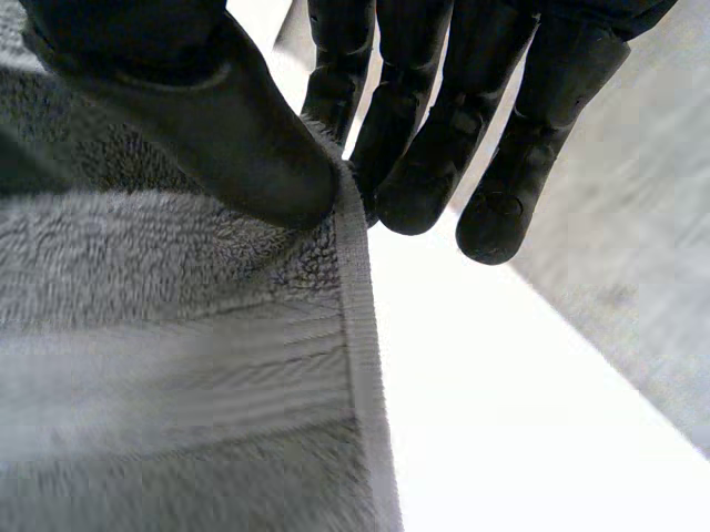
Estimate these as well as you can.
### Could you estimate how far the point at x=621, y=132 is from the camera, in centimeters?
53.4cm

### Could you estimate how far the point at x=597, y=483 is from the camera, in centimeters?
38.8cm

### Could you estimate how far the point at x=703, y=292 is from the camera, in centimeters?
49.6cm

